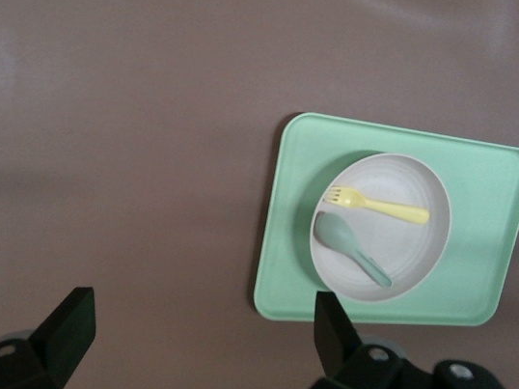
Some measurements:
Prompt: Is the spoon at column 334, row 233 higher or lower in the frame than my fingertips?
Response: higher

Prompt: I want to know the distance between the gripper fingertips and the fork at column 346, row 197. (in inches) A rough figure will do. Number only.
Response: 14

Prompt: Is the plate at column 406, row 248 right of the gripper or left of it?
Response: right

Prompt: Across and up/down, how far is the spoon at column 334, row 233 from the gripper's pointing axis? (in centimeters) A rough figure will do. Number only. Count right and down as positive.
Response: [14, 4]

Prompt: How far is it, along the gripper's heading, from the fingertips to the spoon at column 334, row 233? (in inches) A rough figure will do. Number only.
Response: 12

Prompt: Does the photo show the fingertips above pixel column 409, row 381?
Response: yes

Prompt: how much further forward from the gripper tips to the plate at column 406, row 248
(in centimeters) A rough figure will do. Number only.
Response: 33

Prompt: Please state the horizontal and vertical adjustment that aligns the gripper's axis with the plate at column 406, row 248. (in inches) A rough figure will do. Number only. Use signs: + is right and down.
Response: [10, 3]

